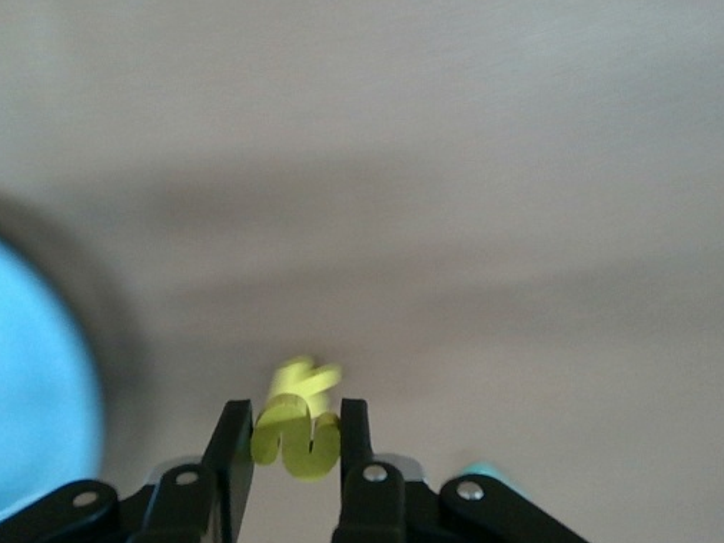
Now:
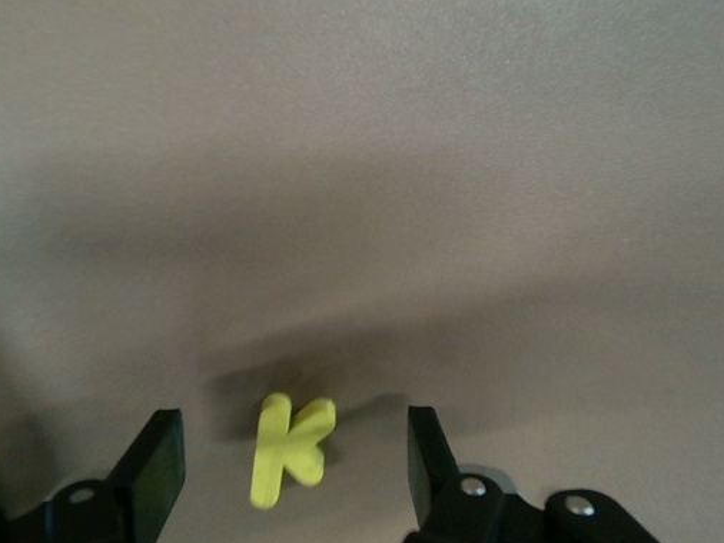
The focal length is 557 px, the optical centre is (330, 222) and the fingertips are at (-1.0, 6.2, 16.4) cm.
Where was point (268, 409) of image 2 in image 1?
[295, 366]
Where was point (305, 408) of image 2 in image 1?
[321, 363]
